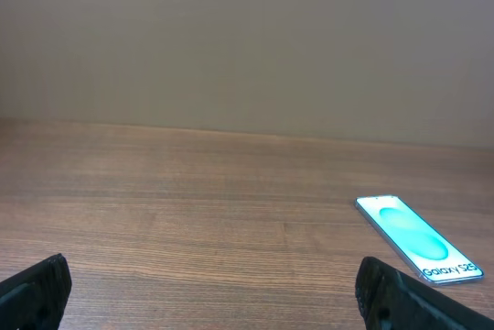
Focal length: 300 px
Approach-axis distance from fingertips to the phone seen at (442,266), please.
Estimated 6.7 inches.
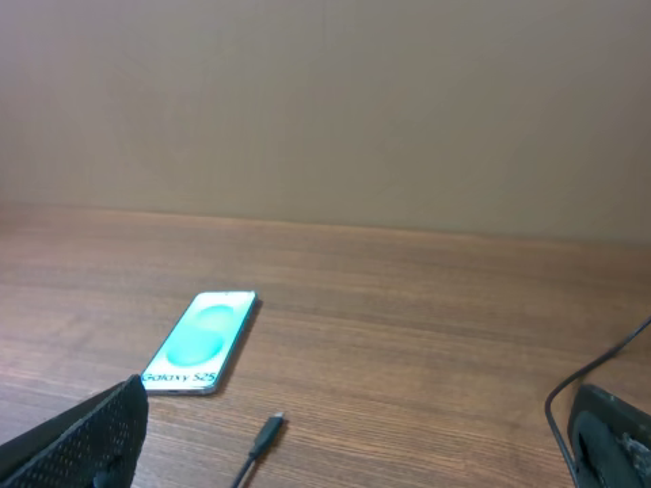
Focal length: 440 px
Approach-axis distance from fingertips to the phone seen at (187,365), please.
Estimated 8.8 inches.
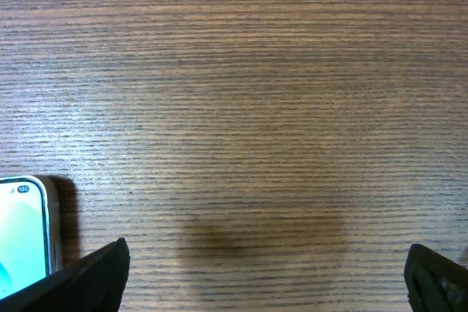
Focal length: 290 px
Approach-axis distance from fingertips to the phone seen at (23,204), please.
Estimated 0.8 inches.
